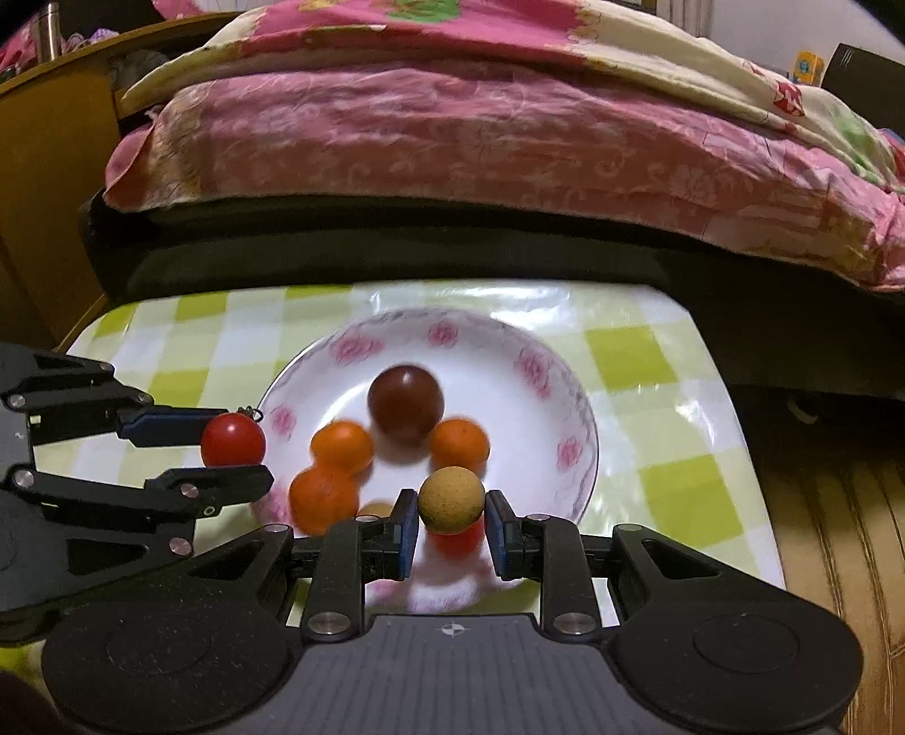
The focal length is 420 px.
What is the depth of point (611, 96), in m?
0.240
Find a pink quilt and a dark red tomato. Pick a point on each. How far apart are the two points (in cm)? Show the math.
Pink quilt: pixel (481, 141), depth: about 25.7 cm
Dark red tomato: pixel (405, 403), depth: about 21.4 cm
Difference across the image: about 19.0 cm
Depth difference = 25.7 - 21.4 = 4.3 cm
Total distance = sqrt(difference across the image^2 + depth difference^2) = sqrt(19.0^2 + 4.3^2) = 19.5 cm
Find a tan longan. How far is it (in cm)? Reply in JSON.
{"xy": [451, 499], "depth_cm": 14.0}
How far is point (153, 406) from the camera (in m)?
0.149
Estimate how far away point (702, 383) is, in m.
0.258
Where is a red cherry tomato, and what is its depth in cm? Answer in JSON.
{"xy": [233, 440], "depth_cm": 16.5}
